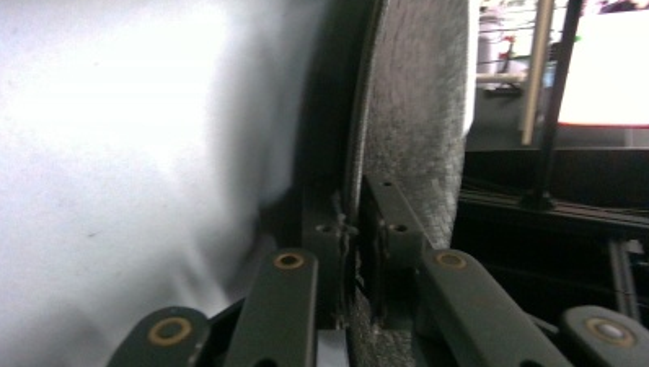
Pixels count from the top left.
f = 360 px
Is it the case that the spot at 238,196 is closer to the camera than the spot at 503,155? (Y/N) Y
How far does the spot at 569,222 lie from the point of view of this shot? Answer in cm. 110.2
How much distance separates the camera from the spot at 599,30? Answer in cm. 132.7
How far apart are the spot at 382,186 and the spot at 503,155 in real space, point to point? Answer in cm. 143.1
